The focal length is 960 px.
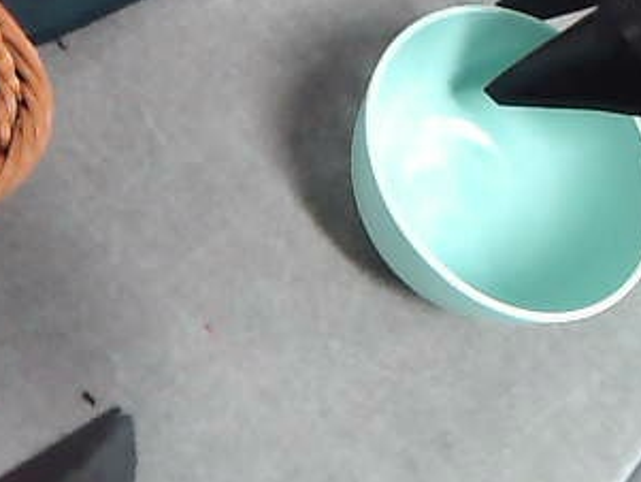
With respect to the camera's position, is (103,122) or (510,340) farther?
(510,340)

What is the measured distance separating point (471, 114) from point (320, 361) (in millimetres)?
120

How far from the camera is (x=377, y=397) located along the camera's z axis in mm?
344

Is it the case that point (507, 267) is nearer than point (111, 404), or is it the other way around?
point (111, 404)

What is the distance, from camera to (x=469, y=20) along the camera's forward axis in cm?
34.9

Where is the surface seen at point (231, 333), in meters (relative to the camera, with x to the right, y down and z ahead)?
(-0.030, 0.031, 0.332)

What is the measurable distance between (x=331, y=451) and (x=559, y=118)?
0.15 m

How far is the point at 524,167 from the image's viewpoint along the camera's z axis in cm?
38.3

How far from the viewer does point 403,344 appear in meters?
0.35

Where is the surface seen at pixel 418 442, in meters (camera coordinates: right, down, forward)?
(0.035, 0.071, 0.344)

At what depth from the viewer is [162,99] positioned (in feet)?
1.15

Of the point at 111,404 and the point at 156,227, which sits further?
the point at 156,227

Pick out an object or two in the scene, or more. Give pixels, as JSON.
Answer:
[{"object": "bowl", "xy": [435, 259]}]

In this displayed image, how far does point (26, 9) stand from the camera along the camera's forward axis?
1.108 ft

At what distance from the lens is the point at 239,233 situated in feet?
1.13

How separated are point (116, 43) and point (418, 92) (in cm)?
11.2

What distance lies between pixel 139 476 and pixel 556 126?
20.0 centimetres

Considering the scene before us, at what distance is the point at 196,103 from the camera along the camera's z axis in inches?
13.97
